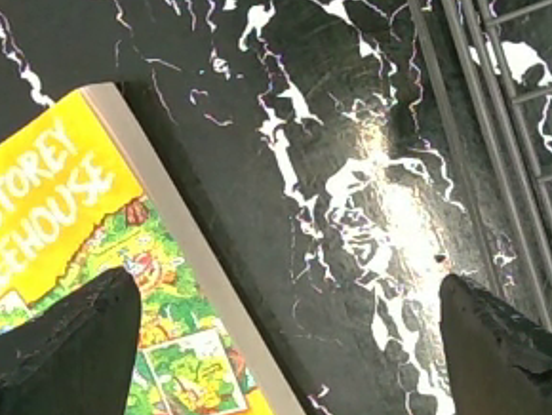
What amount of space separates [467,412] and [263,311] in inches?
8.56

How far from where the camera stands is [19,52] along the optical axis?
1.146 feet

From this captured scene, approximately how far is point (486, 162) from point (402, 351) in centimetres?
9.0

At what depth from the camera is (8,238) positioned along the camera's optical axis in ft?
1.126

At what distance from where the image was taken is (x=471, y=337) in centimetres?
12.5

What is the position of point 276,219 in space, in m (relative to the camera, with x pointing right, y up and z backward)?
(0.001, -0.005, -0.329)

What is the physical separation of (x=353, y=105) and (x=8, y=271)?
0.576ft

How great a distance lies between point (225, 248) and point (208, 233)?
0.41 inches

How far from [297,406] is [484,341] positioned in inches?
9.28

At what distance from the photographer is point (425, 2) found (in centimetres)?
29.1

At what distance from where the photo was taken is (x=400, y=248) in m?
0.315

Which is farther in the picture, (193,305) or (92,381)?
(193,305)

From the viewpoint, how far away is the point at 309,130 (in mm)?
316

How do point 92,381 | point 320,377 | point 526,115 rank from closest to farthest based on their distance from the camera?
point 92,381, point 526,115, point 320,377

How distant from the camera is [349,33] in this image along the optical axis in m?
0.303

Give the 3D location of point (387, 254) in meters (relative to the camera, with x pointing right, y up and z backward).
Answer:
(0.048, -0.020, -0.317)

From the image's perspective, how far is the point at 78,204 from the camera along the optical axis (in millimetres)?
327

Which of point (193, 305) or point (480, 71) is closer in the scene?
point (480, 71)

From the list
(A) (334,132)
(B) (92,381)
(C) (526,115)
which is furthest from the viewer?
(A) (334,132)

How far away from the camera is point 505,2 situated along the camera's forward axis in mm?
282

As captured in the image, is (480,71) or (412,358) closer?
(480,71)

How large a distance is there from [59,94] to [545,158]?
21.8 cm

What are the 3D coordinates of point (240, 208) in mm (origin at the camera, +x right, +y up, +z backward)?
(-16, 0, -333)
